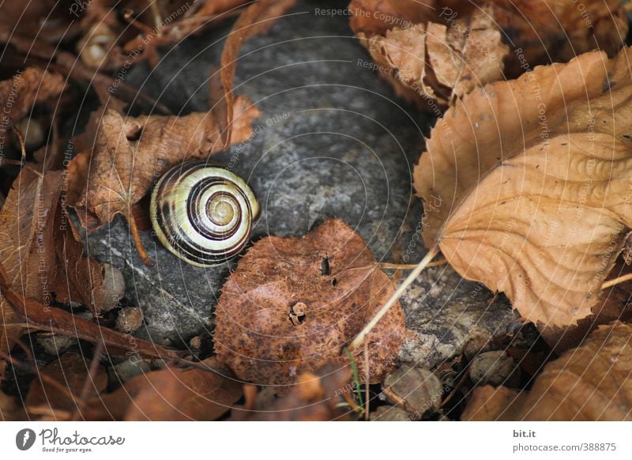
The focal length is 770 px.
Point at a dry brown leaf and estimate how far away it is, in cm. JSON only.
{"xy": [144, 156], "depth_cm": 15.0}
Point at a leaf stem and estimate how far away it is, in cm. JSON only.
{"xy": [394, 297], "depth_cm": 14.7}
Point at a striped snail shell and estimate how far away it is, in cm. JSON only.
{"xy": [203, 213], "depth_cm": 15.3}
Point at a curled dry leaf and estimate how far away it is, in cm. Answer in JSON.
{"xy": [306, 307], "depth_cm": 14.6}
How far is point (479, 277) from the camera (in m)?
0.147
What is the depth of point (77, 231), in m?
0.149
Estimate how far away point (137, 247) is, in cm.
15.2
